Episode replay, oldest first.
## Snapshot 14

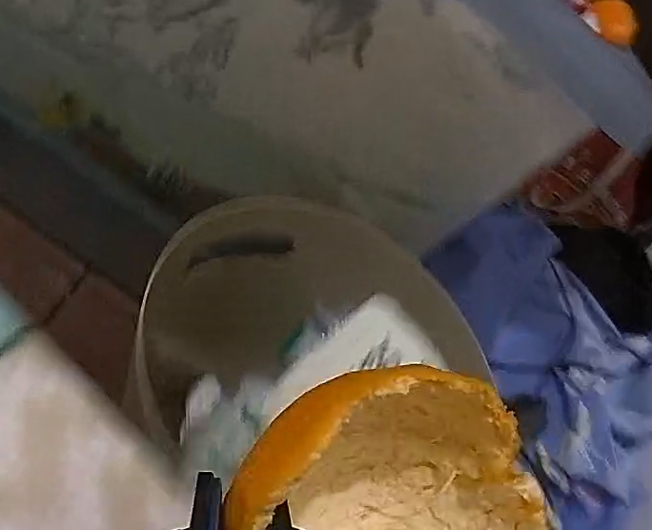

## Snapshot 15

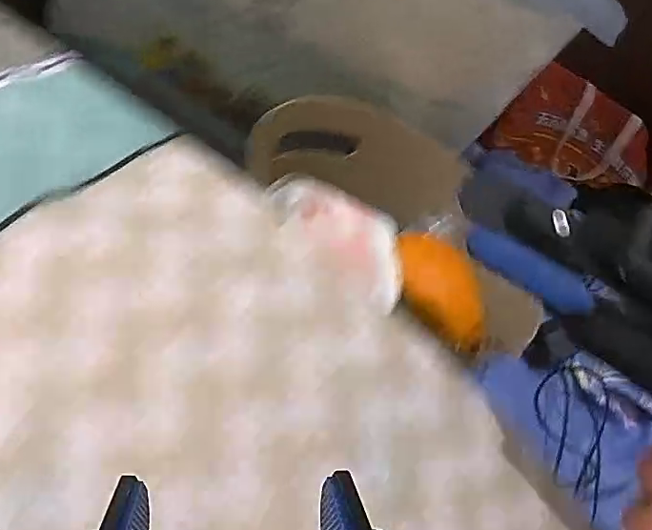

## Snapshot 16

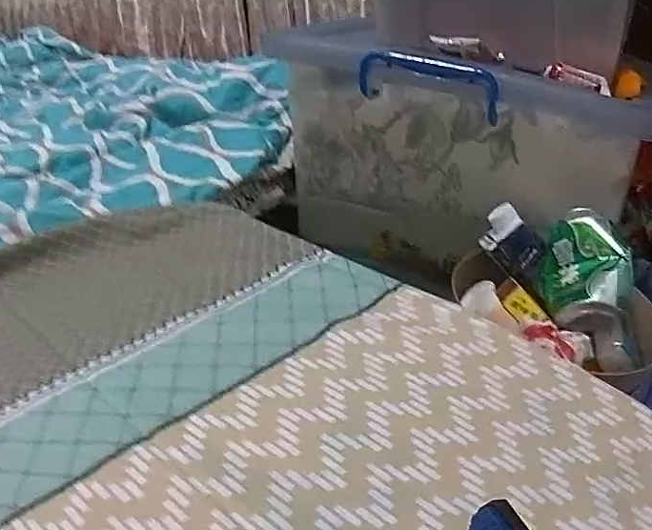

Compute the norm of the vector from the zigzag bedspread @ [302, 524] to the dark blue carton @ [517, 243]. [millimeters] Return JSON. {"estimate_mm": 359}
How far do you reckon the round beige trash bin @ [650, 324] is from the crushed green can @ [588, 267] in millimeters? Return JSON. {"estimate_mm": 99}
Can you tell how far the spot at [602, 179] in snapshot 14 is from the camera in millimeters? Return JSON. {"estimate_mm": 967}
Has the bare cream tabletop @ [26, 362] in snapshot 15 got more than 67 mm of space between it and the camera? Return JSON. {"estimate": true}
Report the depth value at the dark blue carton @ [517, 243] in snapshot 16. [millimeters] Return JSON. {"estimate_mm": 534}
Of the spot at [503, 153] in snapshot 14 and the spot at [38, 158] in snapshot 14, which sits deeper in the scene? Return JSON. {"estimate": "spot at [38, 158] in snapshot 14"}
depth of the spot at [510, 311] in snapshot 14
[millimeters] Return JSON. {"estimate_mm": 683}
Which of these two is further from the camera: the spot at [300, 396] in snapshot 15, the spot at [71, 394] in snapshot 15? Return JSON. {"estimate": "spot at [300, 396] in snapshot 15"}
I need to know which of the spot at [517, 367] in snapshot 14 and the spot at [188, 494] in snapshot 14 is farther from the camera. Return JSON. {"estimate": "spot at [517, 367] in snapshot 14"}
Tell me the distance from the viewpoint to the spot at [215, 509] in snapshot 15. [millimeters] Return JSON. {"estimate_mm": 165}
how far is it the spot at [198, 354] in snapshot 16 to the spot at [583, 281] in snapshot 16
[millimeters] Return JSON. {"estimate_mm": 324}
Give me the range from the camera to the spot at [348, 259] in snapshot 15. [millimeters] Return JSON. {"estimate_mm": 279}
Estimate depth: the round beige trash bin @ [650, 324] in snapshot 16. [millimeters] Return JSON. {"estimate_mm": 497}
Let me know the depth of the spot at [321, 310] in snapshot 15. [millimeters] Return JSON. {"estimate_mm": 237}
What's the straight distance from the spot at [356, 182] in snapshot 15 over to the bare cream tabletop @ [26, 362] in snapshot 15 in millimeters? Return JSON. {"estimate_mm": 322}
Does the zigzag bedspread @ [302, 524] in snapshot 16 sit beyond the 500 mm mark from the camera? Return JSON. {"estimate": false}
